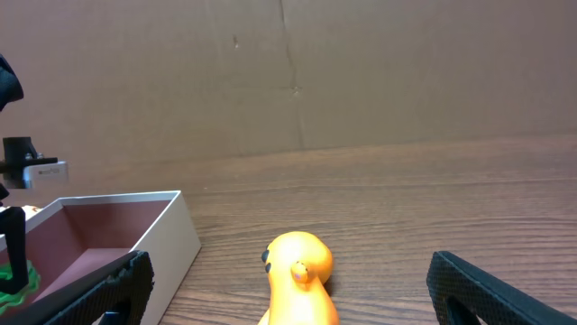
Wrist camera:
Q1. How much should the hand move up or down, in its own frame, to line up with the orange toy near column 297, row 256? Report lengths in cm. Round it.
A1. 13 down

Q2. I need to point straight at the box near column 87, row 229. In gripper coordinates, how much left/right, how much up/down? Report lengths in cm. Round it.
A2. 29 left, 19 down

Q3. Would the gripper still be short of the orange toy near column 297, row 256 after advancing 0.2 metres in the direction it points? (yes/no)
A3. no

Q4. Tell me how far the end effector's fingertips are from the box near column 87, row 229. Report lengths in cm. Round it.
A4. 43

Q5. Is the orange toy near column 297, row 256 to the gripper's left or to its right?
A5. right

